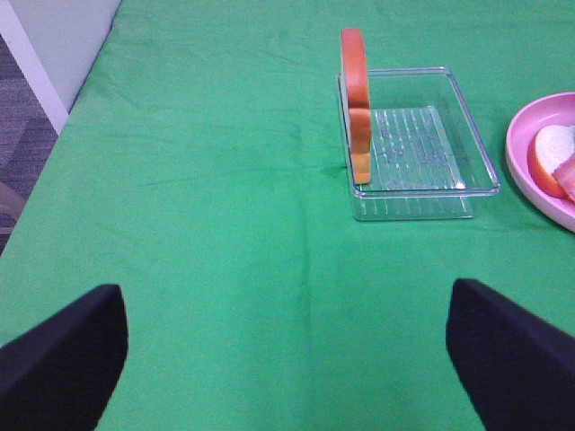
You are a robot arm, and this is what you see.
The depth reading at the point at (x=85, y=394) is 0.100 meters.
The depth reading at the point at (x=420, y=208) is 0.430 meters.
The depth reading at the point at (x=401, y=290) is 0.394 meters.
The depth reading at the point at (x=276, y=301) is 0.392 meters.
